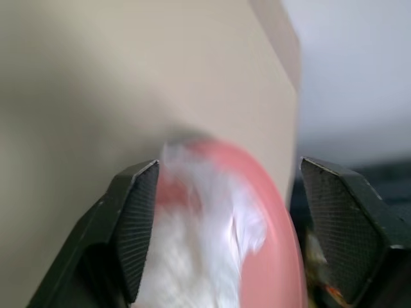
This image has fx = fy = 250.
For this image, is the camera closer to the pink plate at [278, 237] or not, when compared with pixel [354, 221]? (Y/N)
N
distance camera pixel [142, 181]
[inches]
It's 3.2 inches away.
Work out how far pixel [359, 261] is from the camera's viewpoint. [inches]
About 2.5 inches from the camera.
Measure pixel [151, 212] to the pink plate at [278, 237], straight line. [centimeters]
approx 18.5 centimeters
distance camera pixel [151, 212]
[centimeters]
Around 8.9 centimeters.
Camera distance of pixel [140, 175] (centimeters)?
Maybe 7.9 centimeters.
